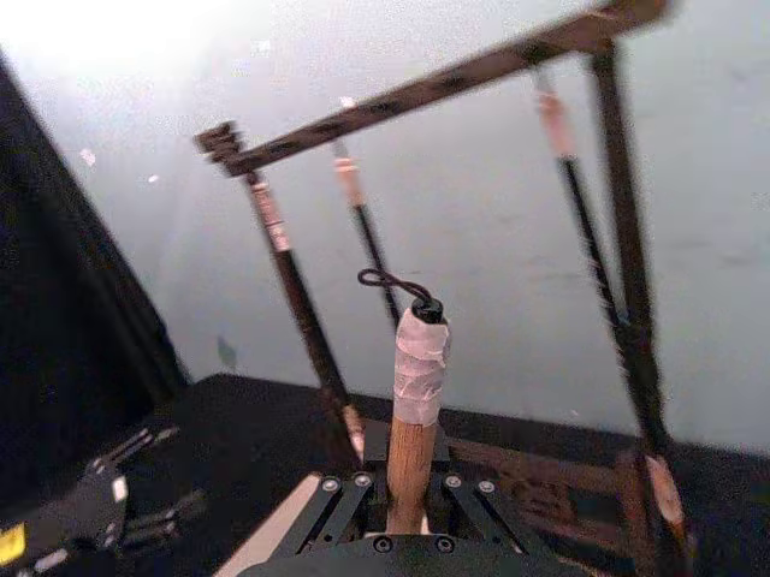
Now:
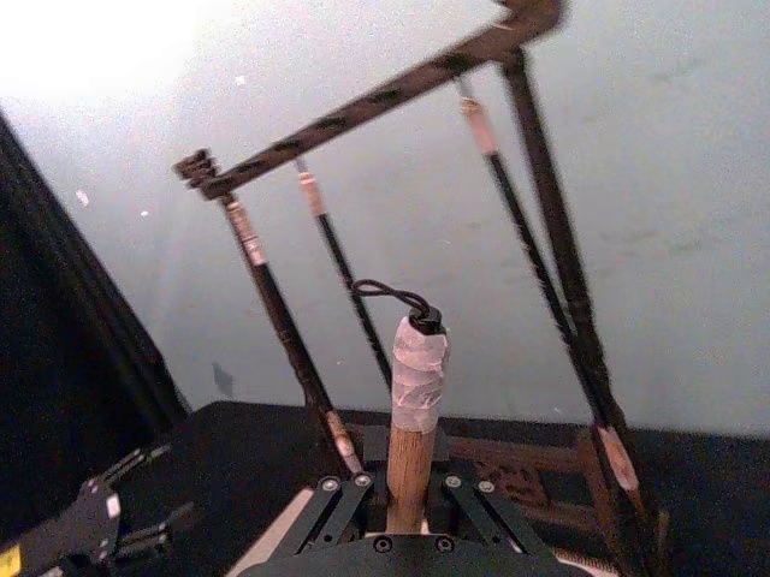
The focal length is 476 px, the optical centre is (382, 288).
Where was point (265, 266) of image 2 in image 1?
[289, 252]
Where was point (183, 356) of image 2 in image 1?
[186, 326]
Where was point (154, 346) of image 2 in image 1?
[157, 314]
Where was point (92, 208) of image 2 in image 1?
[97, 168]
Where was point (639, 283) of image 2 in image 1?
[681, 293]
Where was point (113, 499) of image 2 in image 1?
[120, 481]
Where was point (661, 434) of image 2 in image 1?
[684, 447]
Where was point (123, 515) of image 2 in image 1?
[129, 499]
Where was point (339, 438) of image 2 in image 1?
[355, 433]
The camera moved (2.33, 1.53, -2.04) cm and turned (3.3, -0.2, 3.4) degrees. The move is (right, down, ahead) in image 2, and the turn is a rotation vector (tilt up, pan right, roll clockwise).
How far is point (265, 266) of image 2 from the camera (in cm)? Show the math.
In image 1: (289, 252)
Lens distortion: small
With the camera's turn undone = (289, 252) rotated by (-3.3, 0.2, -3.4) degrees = (290, 285)
Parallax in x = 290 - 265 = 25 px
Pixels from centre = 290 - 382 = -92 px
Depth = (focal length · move right - pixels from centre · move ahead) / parallax = (476 · 2.33 - (-92) · (-2.04)) / 25 = (1109.08 - 187.68) / 25 = 921.4 / 25 = 36.9 cm
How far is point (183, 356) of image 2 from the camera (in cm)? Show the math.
In image 1: (186, 326)
Lens distortion: small
With the camera's turn undone = (186, 326) rotated by (-3.3, 0.2, -3.4) degrees = (190, 365)
Parallax in y = 365 - 356 = 9 px, too small to triangulate
Estimated depth ≈ 93.8 cm
